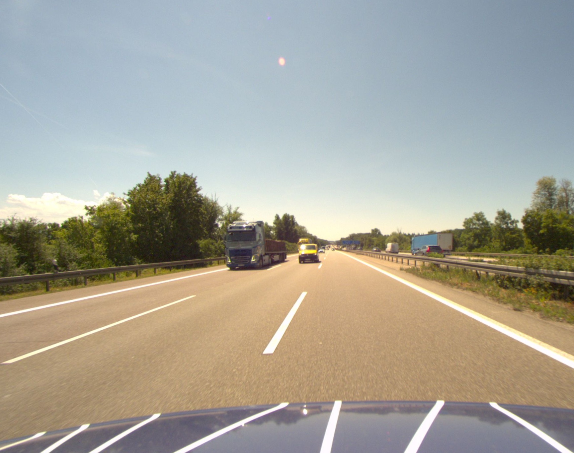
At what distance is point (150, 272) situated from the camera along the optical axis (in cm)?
2529

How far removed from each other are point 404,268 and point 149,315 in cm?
1617

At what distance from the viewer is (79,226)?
23084 millimetres

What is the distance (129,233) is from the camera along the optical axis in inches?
1203

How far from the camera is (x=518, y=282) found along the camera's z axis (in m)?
7.62

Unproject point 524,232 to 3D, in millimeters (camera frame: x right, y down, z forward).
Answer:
(32273, 769, 36269)

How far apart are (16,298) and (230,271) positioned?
1126cm

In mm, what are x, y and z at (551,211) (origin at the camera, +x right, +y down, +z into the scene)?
(34088, -2087, 33851)

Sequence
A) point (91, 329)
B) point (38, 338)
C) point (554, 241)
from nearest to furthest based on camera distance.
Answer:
point (38, 338) < point (91, 329) < point (554, 241)

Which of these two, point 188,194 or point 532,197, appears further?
point 532,197

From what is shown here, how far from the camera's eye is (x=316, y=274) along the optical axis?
17.8m

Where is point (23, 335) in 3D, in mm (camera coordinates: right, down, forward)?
(-5491, 2365, 7353)

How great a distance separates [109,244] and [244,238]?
1083 cm

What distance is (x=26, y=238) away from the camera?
61.8 ft

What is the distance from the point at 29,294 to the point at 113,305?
8.03 metres

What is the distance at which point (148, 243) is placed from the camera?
29371mm

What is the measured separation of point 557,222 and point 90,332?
4640 centimetres

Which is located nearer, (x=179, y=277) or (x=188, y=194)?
(x=179, y=277)

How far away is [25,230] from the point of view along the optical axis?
1835 cm

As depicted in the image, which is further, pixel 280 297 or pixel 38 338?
pixel 280 297

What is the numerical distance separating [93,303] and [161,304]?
8.99 ft

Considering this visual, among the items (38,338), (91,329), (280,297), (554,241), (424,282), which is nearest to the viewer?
(38,338)

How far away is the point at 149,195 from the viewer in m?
31.4
